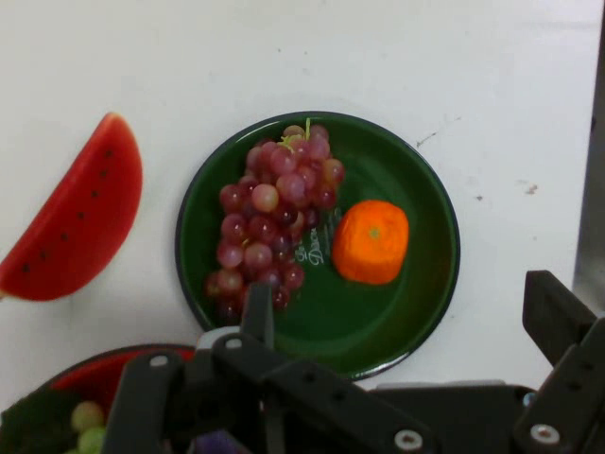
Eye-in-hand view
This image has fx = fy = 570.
(1) How far does the green plate near (416, 321) sit from the watermelon slice near (71, 214), in cm? Answer in JSON.
Solution: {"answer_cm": 26.6}
(2) Looking at this photo, what's the depth of the watermelon slice near (71, 214), in cm? Answer in JSON.
Solution: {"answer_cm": 41.0}
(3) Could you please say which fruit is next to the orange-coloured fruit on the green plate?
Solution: A bunch of grapes
(4) What's the distance to the green plate near (416, 321) from the camera position, in cm? Answer in JSON.
Solution: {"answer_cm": 44.0}
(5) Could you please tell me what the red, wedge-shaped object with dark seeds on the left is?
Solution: A watermelon slice
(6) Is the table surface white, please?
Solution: Yes, the table surface is white.
(7) In terms of depth, which comes first from the camera: pixel (362, 419) or pixel (546, 243)? Answer in JSON.
Solution: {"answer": "pixel (362, 419)"}
